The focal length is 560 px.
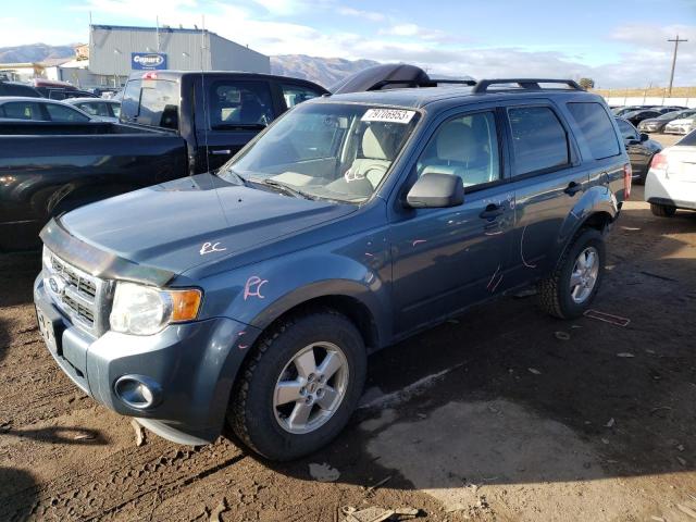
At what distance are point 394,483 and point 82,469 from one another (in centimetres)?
155

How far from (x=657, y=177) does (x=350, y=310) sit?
702cm

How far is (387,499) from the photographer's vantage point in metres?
2.63

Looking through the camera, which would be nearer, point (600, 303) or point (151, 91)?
point (600, 303)

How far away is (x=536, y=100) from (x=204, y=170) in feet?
10.7

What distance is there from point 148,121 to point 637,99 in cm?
6791

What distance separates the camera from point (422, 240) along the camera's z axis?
321cm

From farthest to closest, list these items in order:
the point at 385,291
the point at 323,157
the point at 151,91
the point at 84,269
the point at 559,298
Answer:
1. the point at 151,91
2. the point at 559,298
3. the point at 323,157
4. the point at 385,291
5. the point at 84,269

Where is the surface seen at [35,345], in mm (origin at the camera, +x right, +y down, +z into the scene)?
(-2256, 608, 4027)

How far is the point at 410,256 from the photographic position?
10.4 ft

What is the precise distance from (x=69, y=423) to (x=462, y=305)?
2.47 m

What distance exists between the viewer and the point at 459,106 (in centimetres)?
355

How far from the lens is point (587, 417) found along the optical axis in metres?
3.34

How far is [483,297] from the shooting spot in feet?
12.6

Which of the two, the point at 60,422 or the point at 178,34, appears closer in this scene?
the point at 60,422

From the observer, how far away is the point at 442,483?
2.74 metres

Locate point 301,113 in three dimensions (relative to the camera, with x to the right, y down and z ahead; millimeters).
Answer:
(-337, -1075, 4070)

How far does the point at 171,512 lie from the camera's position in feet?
8.25

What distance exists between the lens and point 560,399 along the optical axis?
3.52 meters

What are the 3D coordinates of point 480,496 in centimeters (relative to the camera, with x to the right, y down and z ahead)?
(63, 112, 266)

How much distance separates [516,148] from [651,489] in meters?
2.26

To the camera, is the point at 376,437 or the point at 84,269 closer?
the point at 84,269

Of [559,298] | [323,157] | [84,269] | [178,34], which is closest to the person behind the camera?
[84,269]
